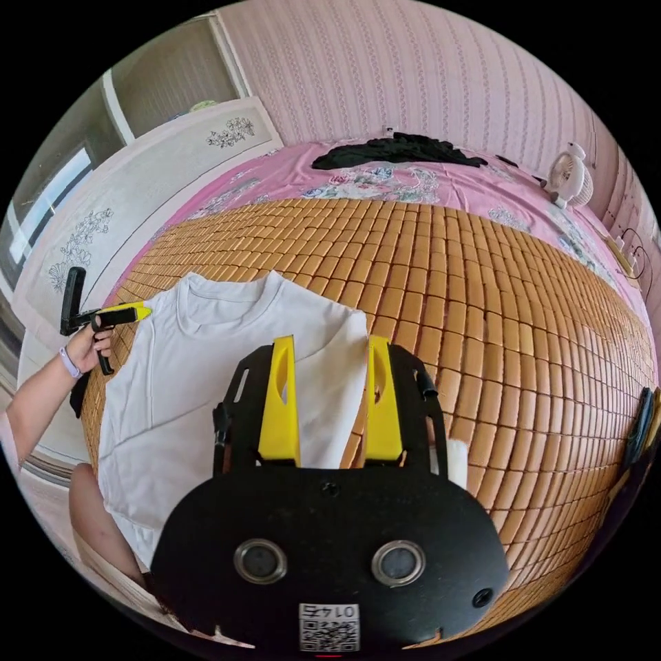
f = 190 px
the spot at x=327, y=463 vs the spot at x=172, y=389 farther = The spot at x=172, y=389
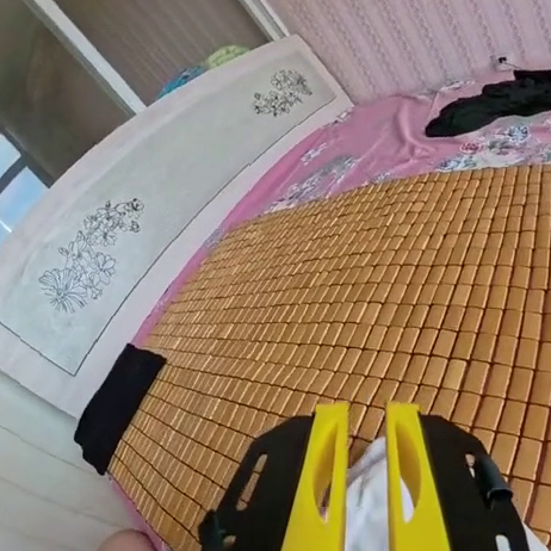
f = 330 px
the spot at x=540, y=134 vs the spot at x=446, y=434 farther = The spot at x=540, y=134
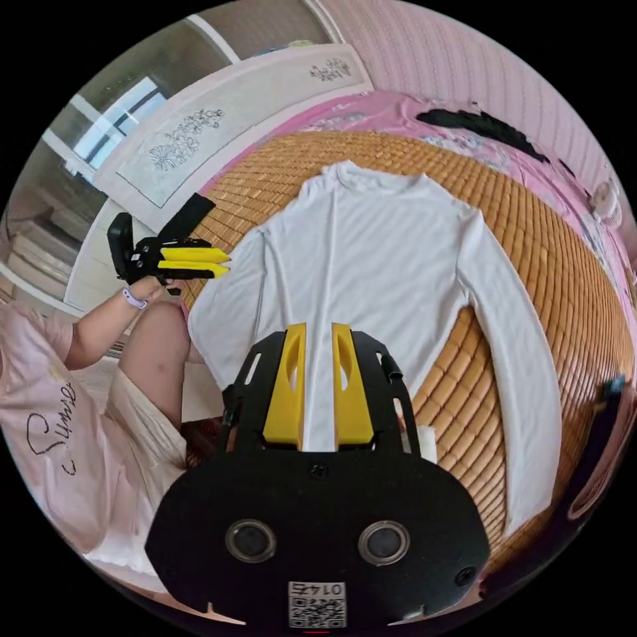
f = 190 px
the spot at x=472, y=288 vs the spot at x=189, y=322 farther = The spot at x=189, y=322
